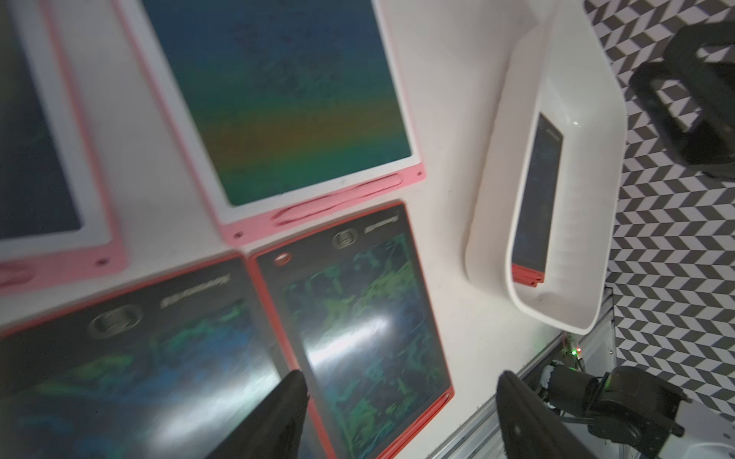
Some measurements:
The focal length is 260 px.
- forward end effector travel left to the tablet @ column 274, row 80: 158 mm
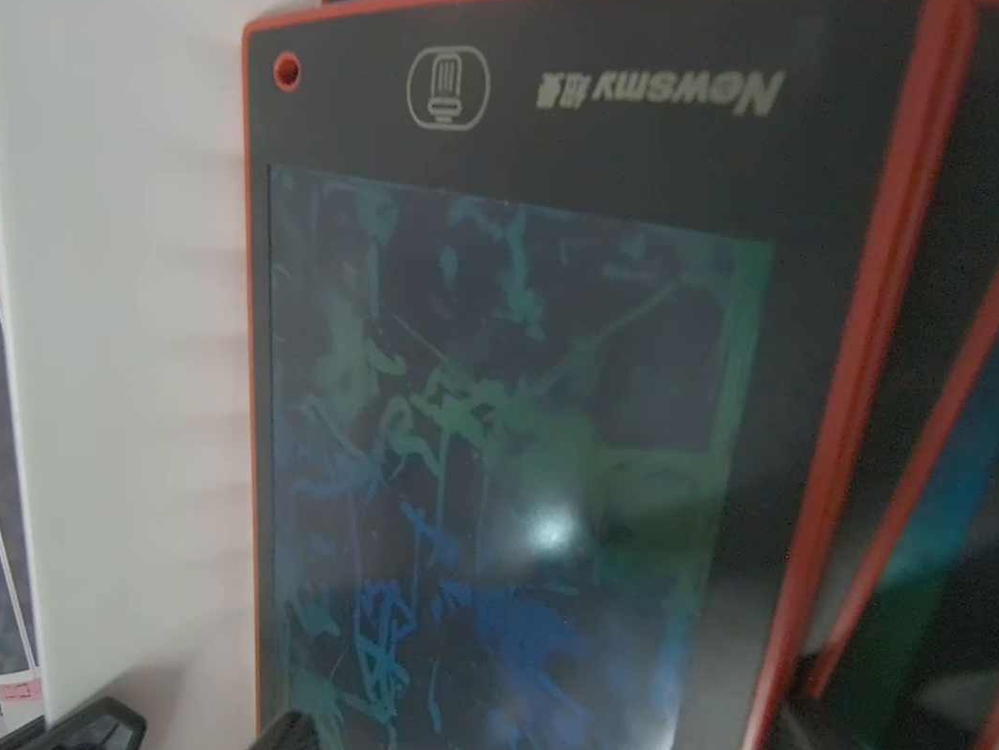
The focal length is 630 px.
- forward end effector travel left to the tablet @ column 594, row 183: 25 mm
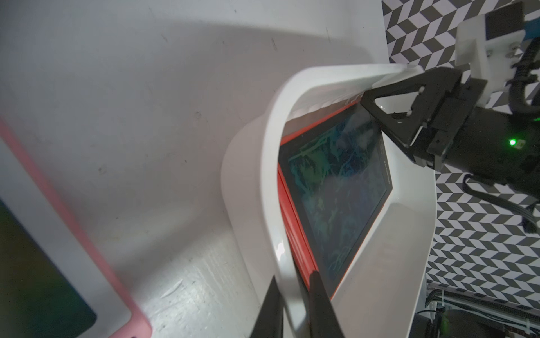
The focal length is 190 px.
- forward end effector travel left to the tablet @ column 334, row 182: 80 mm
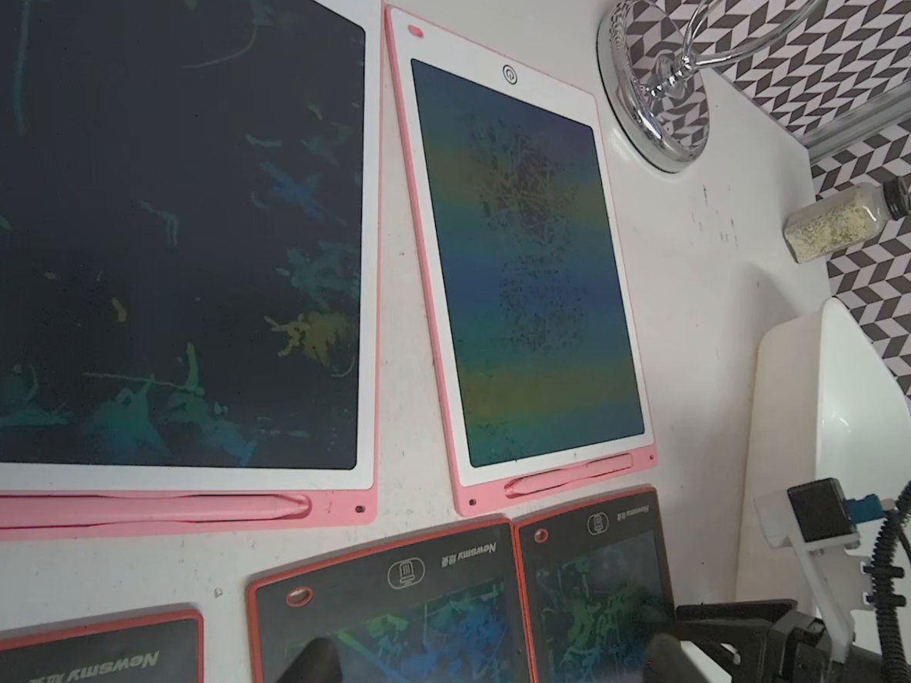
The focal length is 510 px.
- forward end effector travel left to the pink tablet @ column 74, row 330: 121 mm
